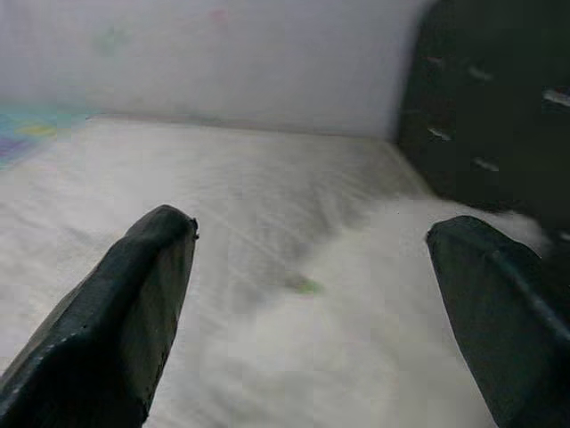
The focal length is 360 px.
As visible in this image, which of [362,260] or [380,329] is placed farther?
[362,260]

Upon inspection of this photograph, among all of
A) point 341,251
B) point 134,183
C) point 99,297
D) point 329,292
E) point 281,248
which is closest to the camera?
point 99,297

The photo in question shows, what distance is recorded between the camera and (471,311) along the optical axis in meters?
0.08

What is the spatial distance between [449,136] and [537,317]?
1.00m

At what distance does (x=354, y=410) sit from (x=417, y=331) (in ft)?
0.34

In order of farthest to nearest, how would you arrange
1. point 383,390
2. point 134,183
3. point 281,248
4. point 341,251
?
1. point 134,183
2. point 281,248
3. point 341,251
4. point 383,390

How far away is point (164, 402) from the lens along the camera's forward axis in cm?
44.5

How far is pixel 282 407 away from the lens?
0.36 metres

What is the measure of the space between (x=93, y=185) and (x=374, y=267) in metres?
0.75

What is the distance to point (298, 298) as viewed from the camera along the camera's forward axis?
44.6 centimetres

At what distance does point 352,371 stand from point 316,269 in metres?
0.16

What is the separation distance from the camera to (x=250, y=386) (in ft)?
1.28

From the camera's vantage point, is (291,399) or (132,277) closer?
(132,277)

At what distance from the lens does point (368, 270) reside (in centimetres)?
45.3

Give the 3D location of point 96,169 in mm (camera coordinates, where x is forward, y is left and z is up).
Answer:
(977, 501, 114)

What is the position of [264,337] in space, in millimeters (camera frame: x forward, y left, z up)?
(414, 21, -142)

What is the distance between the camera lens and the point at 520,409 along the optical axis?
2.69 inches

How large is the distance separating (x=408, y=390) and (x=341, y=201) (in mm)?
628

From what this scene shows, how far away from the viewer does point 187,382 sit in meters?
0.47

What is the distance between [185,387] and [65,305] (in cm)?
46.2

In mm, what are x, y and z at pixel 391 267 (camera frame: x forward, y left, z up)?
(455, -135, -69)

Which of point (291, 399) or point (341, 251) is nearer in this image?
point (291, 399)

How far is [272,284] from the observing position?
646mm
